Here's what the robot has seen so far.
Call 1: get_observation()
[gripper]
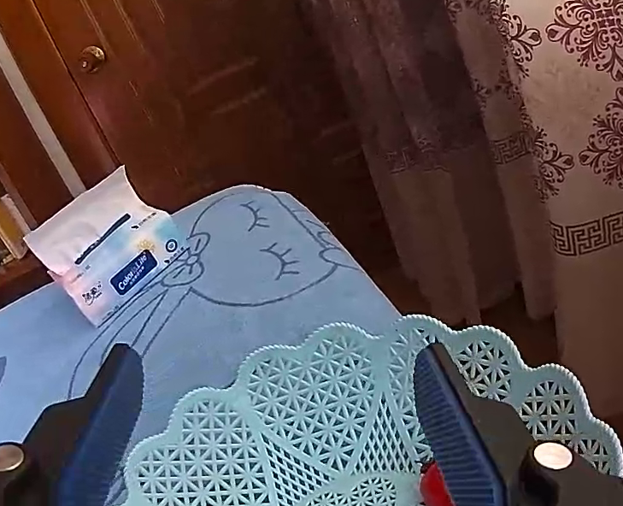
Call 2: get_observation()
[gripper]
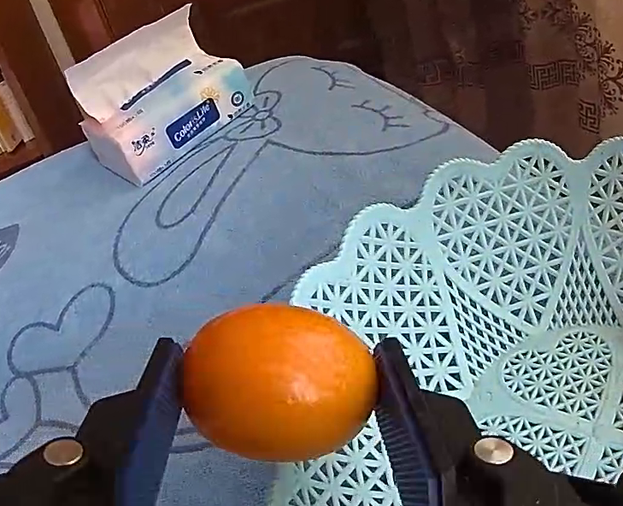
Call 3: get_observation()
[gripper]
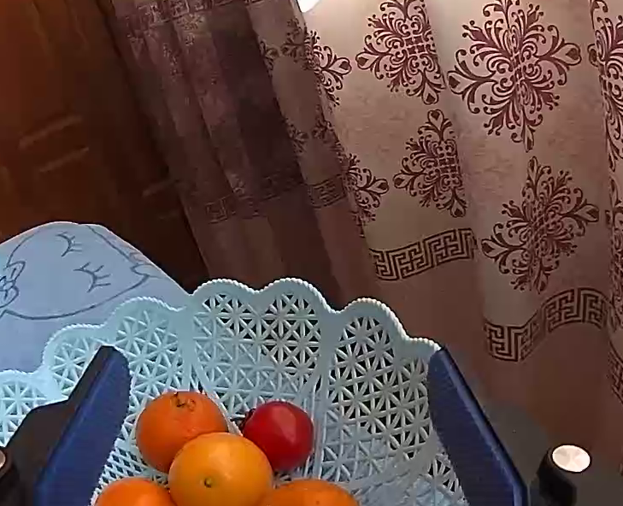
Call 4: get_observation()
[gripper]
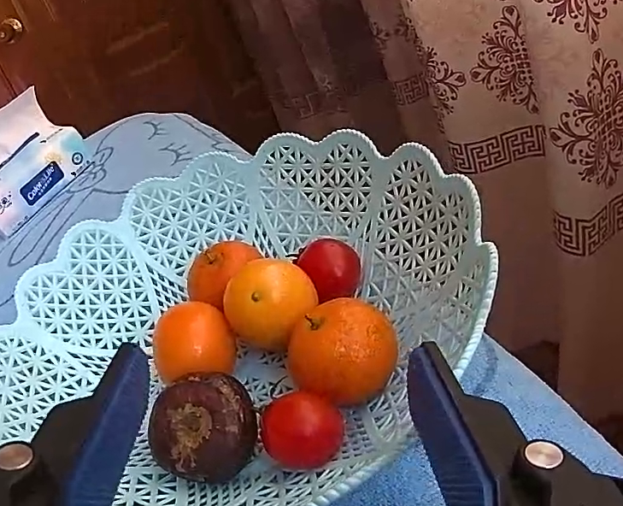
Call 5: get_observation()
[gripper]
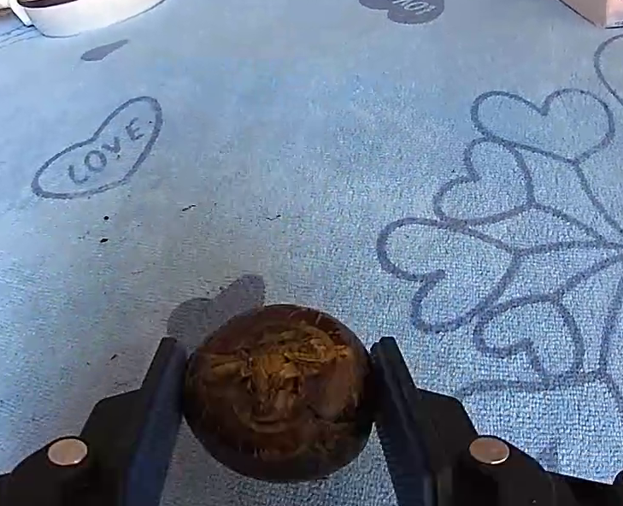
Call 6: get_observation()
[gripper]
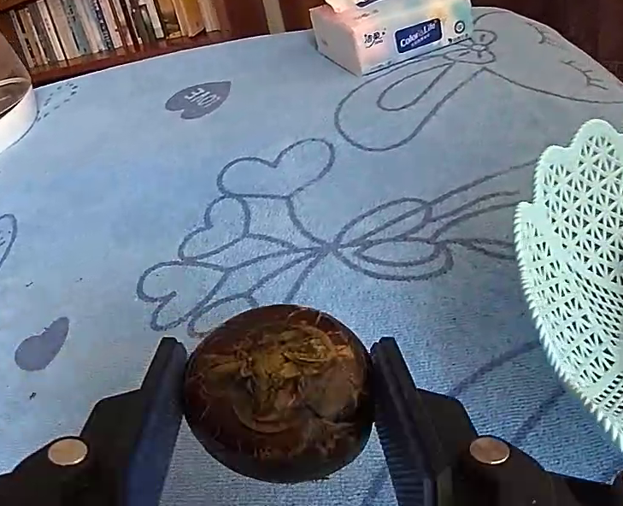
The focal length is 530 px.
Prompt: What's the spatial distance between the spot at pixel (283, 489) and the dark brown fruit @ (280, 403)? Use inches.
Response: 3.6

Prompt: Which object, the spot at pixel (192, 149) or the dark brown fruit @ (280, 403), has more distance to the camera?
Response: spot at pixel (192, 149)

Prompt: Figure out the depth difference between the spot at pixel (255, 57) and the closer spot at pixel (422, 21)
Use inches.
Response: 3.4

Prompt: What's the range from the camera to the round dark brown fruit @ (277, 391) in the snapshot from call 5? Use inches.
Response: 4.1

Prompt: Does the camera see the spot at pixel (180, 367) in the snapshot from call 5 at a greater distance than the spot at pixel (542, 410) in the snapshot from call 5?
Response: nope

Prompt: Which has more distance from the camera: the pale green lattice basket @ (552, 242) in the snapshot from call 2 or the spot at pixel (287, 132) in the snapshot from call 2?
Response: spot at pixel (287, 132) in the snapshot from call 2

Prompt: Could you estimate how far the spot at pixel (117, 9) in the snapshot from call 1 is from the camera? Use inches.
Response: 46.6

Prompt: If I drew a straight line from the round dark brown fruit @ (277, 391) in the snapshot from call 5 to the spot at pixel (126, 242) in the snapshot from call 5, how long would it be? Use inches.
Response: 5.0

